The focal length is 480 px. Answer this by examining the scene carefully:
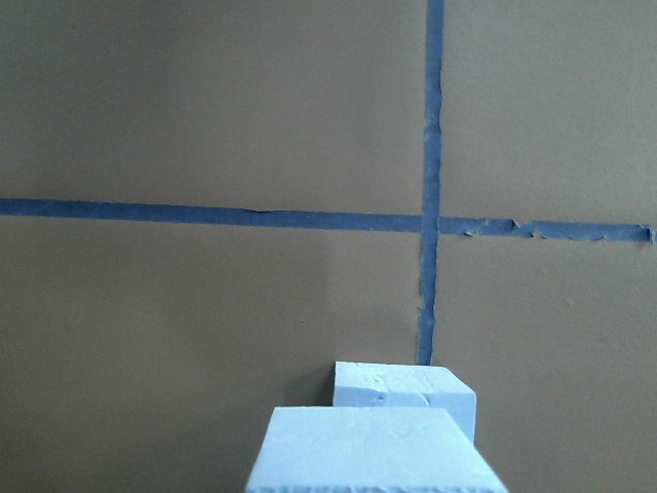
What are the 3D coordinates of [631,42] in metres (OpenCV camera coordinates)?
(0.177, -0.121, 0.278)

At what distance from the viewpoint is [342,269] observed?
0.876 feet

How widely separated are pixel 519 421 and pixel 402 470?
0.17m

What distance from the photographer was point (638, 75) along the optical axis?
276 millimetres

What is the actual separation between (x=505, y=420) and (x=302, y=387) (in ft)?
0.37

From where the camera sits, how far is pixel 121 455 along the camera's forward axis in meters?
0.26

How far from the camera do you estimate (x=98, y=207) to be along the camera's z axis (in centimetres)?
26.6

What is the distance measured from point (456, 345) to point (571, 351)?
65 mm

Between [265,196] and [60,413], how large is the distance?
0.16 meters

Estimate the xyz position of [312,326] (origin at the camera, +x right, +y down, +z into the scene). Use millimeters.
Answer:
(-9, 43, 265)

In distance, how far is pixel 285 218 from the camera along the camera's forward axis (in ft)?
0.88

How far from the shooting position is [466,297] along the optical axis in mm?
267

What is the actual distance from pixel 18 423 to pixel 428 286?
0.777ft

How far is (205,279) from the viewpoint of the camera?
0.27 meters

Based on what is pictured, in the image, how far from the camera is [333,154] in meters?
0.27

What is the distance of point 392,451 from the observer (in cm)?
13.6

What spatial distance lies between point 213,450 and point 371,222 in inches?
6.00

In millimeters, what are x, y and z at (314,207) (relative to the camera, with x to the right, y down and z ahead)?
(-8, -23, 269)
